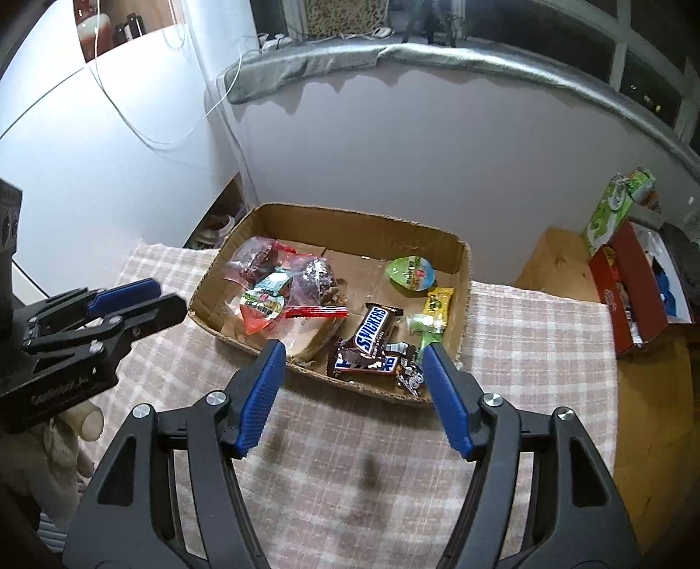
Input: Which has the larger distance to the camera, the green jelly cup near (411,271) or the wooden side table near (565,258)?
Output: I think the wooden side table.
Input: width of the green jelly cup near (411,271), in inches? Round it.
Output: roughly 2 in
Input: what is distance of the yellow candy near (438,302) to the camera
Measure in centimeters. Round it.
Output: The yellow candy near (438,302) sits about 26 cm away.
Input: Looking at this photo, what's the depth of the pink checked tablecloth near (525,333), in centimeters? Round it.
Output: Roughly 25 cm from the viewpoint.
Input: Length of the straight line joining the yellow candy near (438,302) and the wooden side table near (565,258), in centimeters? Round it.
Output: It comes to 60 cm.
